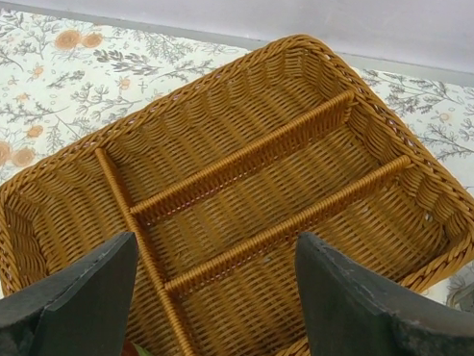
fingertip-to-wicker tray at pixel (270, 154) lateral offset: Right: 5.7 cm
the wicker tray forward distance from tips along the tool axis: 22.7 cm
